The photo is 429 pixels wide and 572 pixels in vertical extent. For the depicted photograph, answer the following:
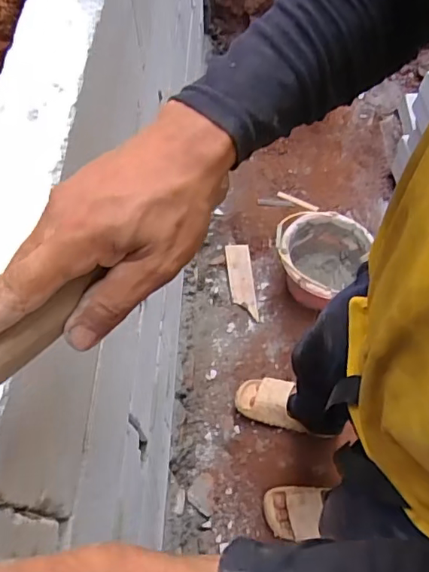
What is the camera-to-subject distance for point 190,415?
55.24 inches

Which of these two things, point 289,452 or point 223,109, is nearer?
point 223,109

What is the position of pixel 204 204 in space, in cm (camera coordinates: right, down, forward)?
(-0.6, -4.8, 30.2)

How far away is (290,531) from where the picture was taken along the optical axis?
48.76 inches

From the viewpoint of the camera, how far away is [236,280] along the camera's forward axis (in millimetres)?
1639

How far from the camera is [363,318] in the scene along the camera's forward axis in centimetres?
57.3

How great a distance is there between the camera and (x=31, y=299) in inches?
10.33

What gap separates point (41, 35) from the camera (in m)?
0.501

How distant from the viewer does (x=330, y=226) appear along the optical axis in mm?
1606

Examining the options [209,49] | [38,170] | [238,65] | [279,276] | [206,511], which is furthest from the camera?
[209,49]

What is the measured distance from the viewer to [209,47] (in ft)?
6.826

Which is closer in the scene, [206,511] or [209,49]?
[206,511]

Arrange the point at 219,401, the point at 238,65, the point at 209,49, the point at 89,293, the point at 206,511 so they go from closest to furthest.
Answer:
the point at 89,293 < the point at 238,65 < the point at 206,511 < the point at 219,401 < the point at 209,49

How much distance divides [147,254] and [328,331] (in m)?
0.544

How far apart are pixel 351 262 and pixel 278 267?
23.4 centimetres

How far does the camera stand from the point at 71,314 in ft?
0.951

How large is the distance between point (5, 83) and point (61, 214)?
25.7 centimetres

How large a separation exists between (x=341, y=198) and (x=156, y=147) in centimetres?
159.8

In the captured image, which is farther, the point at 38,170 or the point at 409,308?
the point at 38,170

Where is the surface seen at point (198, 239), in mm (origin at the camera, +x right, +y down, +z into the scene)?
(-9, -27, 302)

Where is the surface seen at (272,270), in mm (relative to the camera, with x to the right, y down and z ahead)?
(188, -51, 1669)

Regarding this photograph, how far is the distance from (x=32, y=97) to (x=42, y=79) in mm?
20

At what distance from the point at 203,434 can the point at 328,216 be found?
0.736m
